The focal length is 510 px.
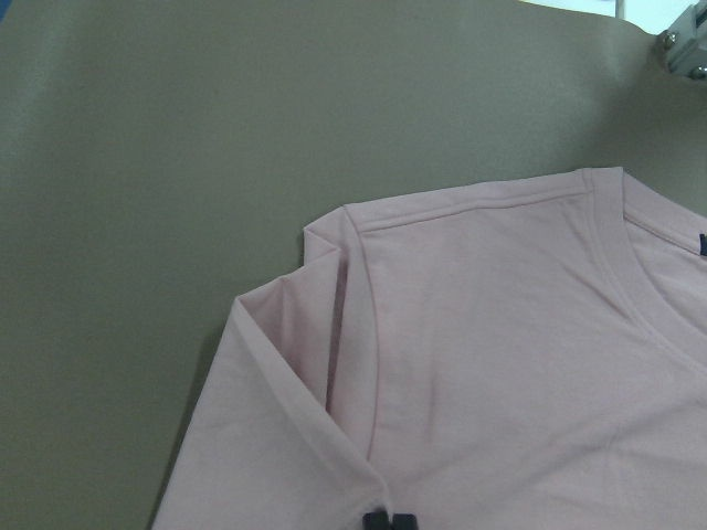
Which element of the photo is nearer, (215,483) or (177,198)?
(215,483)

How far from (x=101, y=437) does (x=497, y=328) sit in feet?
0.585

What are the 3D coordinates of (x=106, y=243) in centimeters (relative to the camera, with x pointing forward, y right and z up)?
(23.3, -11.2, 1.1)

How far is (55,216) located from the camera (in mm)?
234

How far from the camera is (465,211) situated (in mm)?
262

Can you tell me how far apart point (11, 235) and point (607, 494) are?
287 mm

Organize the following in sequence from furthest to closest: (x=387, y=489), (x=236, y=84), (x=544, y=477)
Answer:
(x=236, y=84), (x=544, y=477), (x=387, y=489)

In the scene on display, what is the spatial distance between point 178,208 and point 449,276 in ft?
0.437

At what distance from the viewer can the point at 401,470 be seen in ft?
0.712

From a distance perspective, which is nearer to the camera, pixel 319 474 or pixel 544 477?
pixel 319 474

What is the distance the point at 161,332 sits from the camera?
0.223 m

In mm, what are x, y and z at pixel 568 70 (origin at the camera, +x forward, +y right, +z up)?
(301, 126, 116)

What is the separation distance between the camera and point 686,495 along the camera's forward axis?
9.00 inches

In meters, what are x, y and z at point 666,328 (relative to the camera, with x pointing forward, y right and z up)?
(0.255, 0.155, -0.030)

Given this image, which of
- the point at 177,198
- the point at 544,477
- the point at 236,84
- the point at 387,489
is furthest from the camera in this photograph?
the point at 236,84

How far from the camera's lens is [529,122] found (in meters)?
0.285

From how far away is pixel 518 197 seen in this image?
0.269 metres

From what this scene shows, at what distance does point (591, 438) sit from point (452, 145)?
159 mm

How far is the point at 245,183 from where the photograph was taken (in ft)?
0.825

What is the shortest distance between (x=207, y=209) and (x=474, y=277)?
0.436ft

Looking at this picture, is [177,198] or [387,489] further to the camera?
[177,198]

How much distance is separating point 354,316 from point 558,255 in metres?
0.110

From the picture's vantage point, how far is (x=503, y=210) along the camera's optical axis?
265 millimetres
